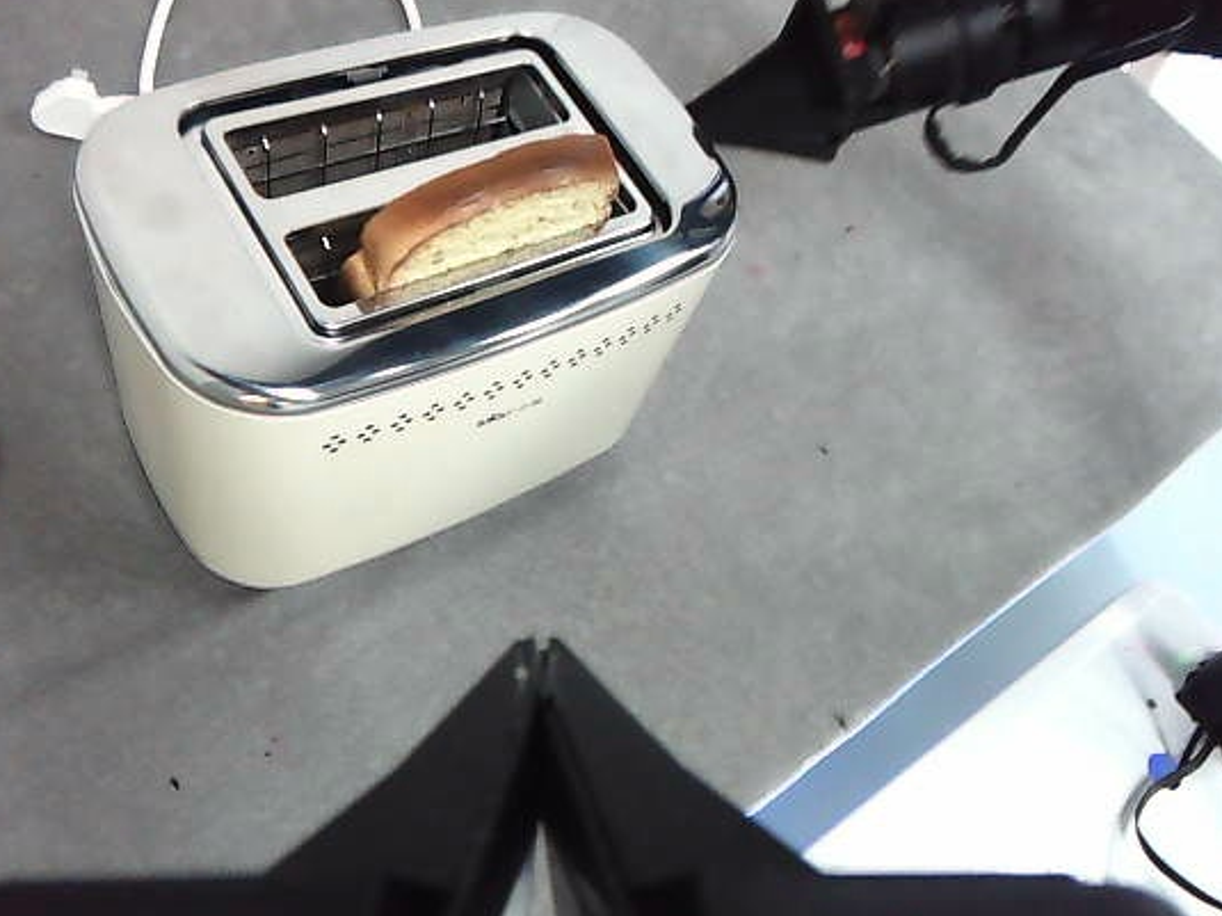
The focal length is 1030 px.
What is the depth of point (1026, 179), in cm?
77.7
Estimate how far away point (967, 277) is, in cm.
71.0
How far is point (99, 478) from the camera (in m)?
0.502
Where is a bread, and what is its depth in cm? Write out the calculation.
Location: (537, 197)
Edges: (346, 263), (616, 168)
Apparent size = sqrt((616 - 346)**2 + (263 - 168)**2) = 286 px
Real size ~ 10.1 cm
Depth = focal length * real size / apparent size = 1030 * 10.1 / 286 = 36.4 cm
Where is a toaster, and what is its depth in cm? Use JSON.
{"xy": [316, 428], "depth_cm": 35.6}
